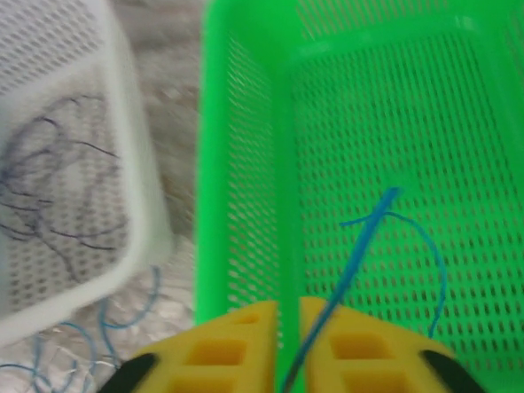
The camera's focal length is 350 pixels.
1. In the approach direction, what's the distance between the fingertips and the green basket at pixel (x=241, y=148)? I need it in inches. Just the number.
6.7
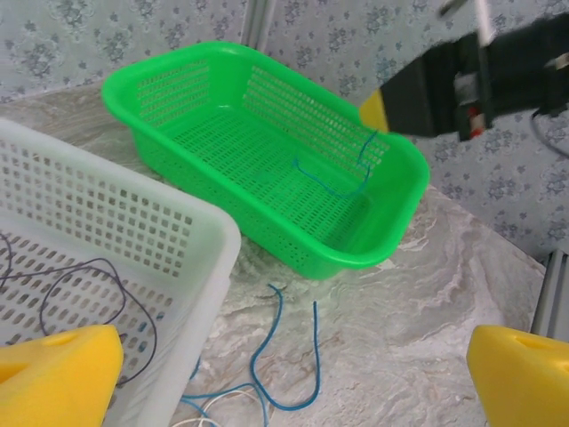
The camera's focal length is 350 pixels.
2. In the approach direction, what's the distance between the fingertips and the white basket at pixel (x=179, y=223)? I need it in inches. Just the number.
8.2
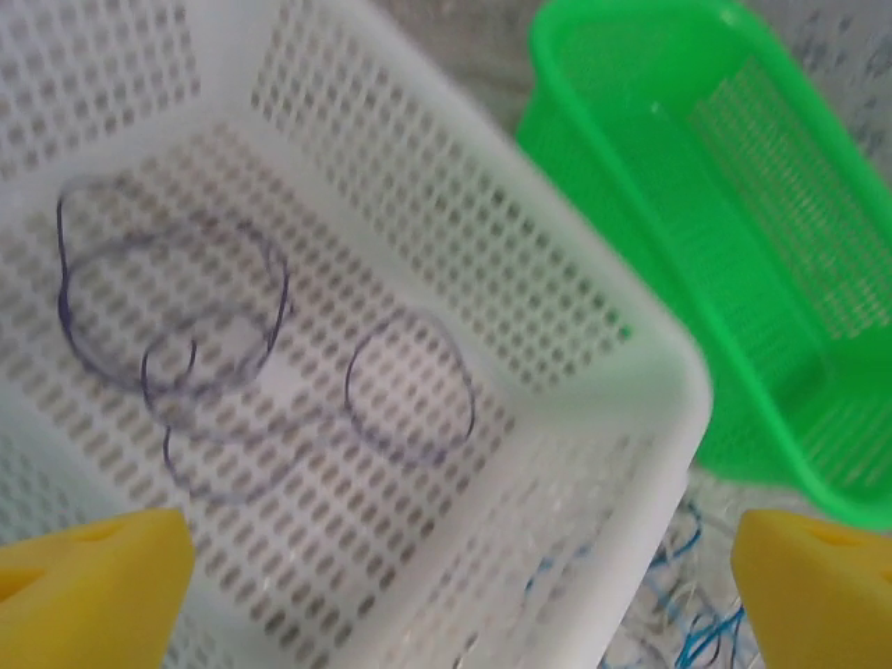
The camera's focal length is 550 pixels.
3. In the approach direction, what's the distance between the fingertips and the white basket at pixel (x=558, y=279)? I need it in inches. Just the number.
7.8
